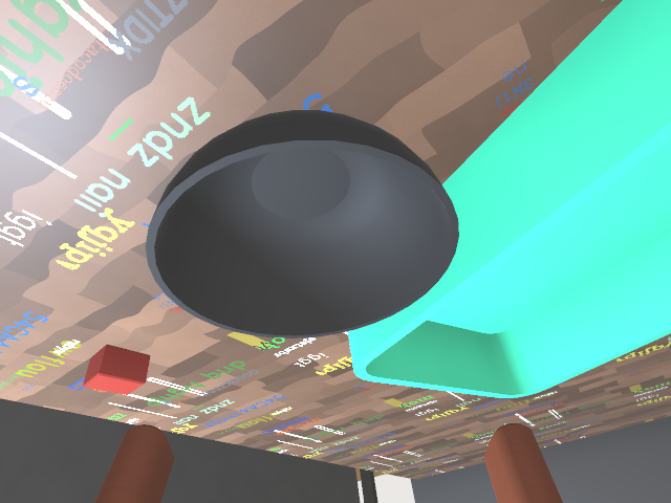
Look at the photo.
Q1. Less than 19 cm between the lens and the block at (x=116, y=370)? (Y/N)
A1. N.

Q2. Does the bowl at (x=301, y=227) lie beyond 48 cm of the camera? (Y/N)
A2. N.

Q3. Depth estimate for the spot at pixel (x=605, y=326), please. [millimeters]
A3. 291 mm.

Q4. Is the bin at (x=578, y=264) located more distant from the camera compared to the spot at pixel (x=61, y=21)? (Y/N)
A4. Y.

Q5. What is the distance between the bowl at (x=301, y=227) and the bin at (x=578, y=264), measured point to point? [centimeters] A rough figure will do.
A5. 20 cm.

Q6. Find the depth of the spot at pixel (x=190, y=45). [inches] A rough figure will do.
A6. 6 in.

